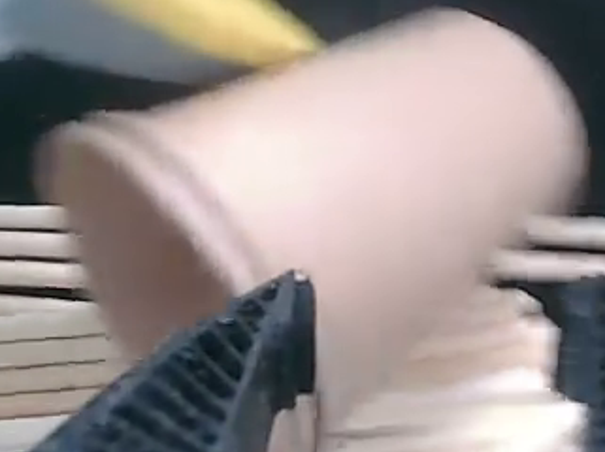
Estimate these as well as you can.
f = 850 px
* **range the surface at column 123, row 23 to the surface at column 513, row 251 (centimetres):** 11.6
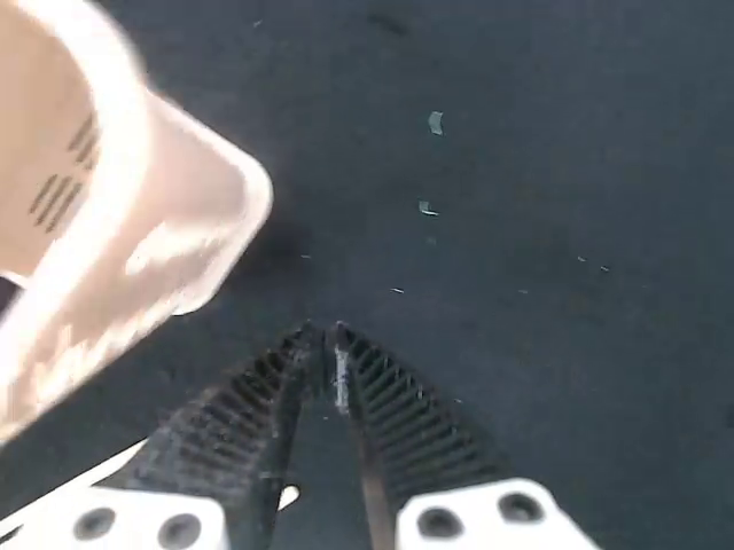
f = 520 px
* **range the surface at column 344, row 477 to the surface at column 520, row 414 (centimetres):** 8.3
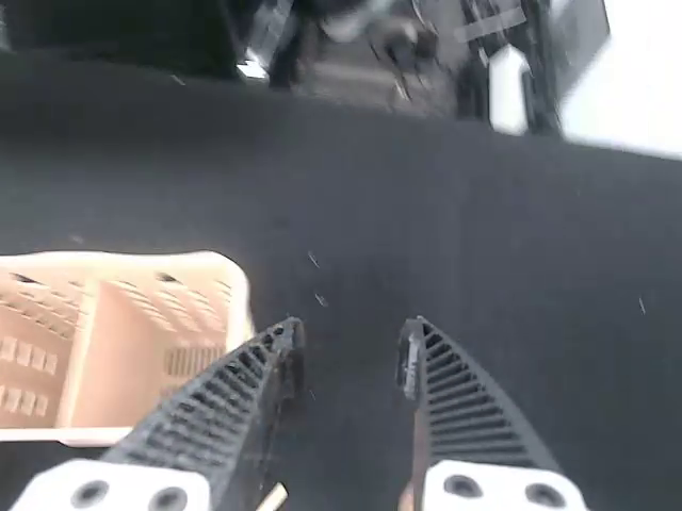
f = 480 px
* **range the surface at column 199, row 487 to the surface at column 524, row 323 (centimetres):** 33.3
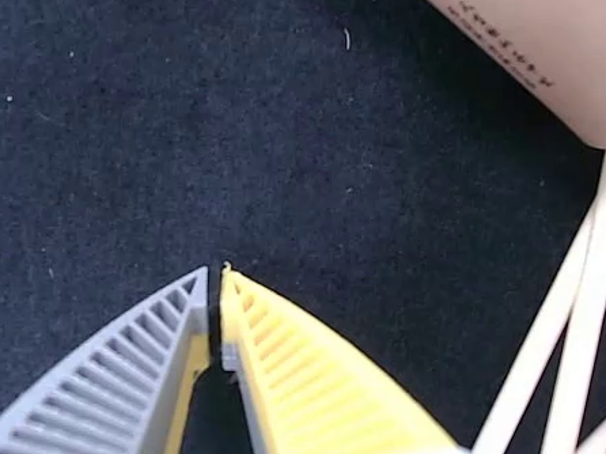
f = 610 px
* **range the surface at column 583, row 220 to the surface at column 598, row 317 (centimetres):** 2.4
